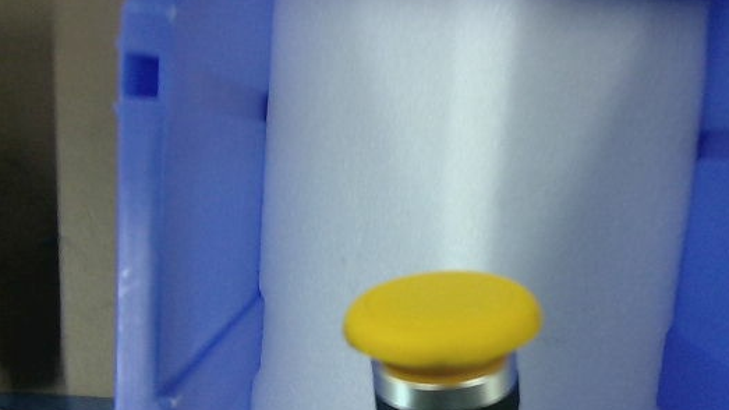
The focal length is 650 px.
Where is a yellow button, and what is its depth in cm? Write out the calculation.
Location: (450, 322)
Edge pixels: (344, 324), (540, 324)
Size in pixels = 540 - 344 = 196 px
Actual size ~ 4.2 cm
Distance = focal length * actual size / size in pixels = 650 * 4.2 / 196 = 13.9 cm
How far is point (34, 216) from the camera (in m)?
0.299
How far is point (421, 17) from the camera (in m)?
0.257
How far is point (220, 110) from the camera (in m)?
0.196
